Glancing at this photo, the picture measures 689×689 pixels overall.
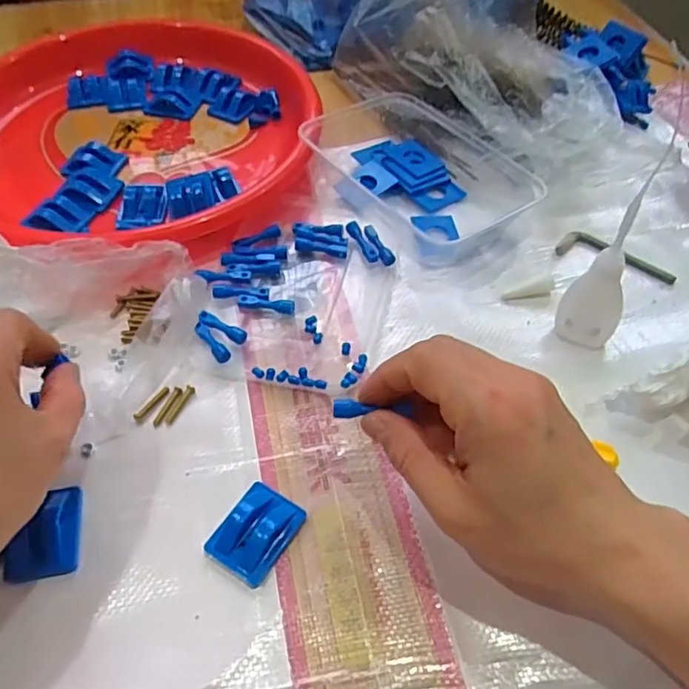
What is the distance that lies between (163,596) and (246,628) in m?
0.04

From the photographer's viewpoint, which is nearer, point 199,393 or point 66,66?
point 199,393

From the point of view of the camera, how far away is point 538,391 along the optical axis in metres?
0.24

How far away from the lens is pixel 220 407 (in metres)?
0.35

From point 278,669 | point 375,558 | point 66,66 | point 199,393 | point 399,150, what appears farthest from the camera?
point 66,66

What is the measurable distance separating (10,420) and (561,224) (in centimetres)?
38.4

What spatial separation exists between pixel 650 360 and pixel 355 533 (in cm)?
20.5

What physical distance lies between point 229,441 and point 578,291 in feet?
0.74

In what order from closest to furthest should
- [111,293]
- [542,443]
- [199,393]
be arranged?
[542,443], [199,393], [111,293]

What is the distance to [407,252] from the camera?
429 millimetres

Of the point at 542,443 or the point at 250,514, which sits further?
the point at 250,514

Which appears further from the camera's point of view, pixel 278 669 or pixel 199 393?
pixel 199 393

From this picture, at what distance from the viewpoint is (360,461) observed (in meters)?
0.33

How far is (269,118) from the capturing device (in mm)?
529

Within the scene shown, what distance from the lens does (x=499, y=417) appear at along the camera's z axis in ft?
0.76

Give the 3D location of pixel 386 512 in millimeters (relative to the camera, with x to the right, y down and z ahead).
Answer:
(22, 88, 310)

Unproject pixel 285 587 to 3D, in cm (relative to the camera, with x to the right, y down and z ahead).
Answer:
(-2.9, 11.8, 28.9)

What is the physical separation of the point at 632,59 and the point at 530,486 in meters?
0.49

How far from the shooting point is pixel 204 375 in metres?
0.36

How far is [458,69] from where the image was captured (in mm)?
463

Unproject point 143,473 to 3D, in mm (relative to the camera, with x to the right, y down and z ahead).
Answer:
(-110, 70, 325)

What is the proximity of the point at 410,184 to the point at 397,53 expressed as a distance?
0.12 m

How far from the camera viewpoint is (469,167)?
472 mm
